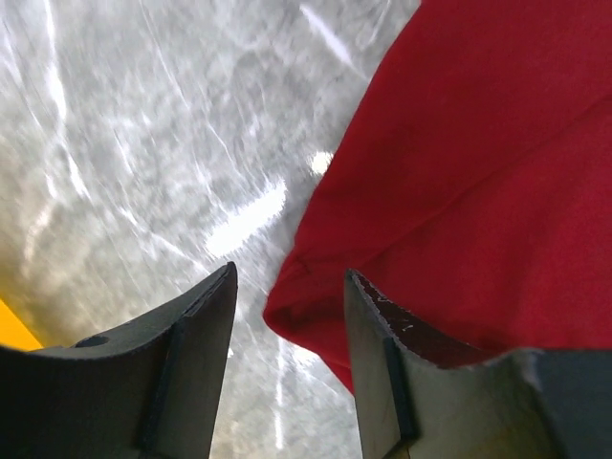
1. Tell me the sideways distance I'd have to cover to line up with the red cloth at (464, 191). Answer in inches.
right by 3.0 inches
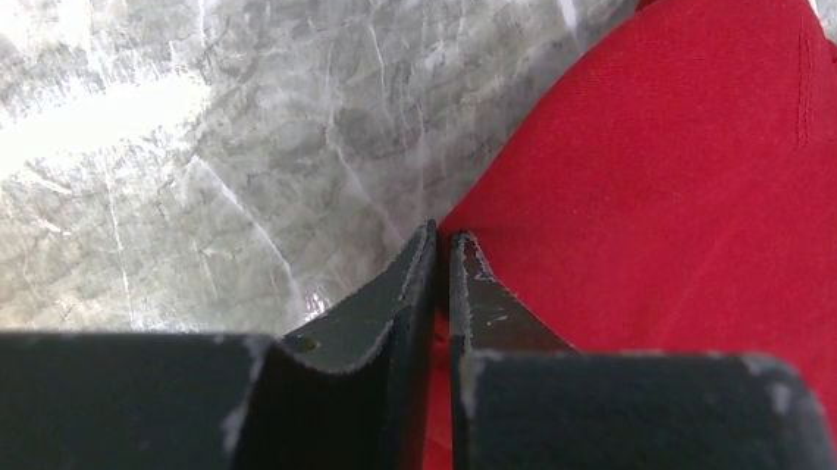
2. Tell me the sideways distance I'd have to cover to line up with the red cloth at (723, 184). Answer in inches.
right by 3.9 inches
